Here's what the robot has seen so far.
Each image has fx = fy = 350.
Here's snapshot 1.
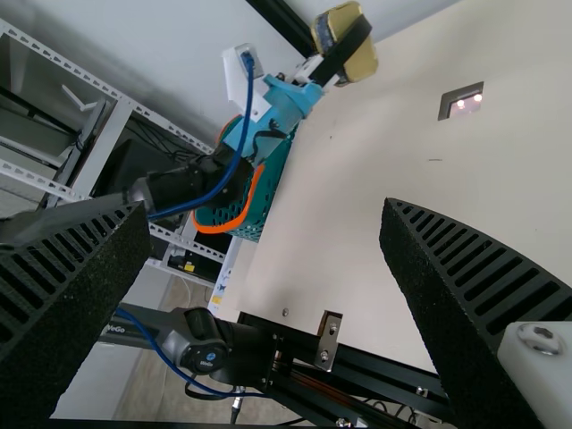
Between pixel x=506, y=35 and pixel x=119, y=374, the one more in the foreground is pixel x=506, y=35.
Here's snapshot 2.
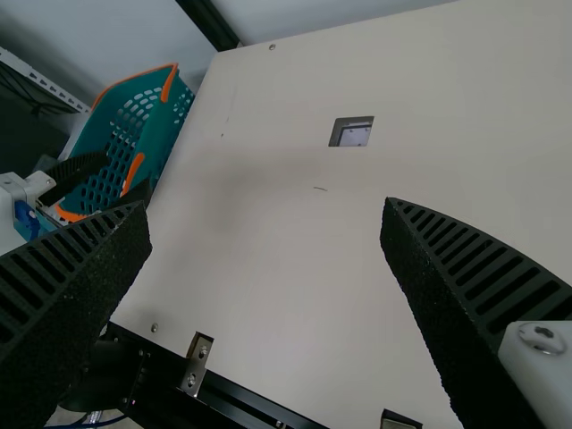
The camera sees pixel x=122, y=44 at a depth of 0.97 m.
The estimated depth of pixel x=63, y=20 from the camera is 0.95 m.
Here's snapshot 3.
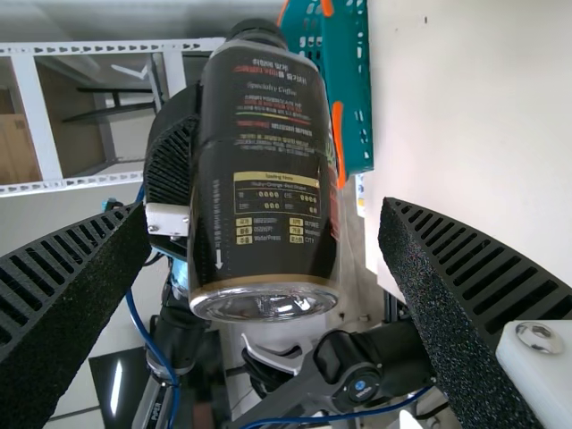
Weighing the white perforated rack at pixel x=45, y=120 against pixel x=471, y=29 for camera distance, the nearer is pixel x=471, y=29.
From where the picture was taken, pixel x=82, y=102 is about 1.29 m away.
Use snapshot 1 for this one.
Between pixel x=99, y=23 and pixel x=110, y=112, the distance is 0.28 m.
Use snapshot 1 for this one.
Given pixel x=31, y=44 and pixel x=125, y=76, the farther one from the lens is pixel x=125, y=76.
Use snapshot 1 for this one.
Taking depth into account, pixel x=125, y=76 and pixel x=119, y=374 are 2.32 m apart.
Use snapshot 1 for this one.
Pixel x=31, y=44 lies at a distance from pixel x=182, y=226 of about 0.74 m.
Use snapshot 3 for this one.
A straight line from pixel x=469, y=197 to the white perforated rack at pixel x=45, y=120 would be 1.09 m long.
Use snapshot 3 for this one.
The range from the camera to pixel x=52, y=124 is 1.00 m.
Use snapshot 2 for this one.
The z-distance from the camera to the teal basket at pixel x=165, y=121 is 0.73 m.
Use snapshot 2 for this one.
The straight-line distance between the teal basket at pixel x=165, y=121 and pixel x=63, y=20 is 0.54 m.
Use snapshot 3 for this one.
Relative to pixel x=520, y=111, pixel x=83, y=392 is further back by 2.30 m.
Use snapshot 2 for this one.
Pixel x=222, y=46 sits 0.78 m from the camera.
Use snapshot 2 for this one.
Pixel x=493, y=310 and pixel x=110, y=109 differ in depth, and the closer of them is pixel x=493, y=310.
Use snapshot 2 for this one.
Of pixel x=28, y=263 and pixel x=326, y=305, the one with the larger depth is pixel x=326, y=305.
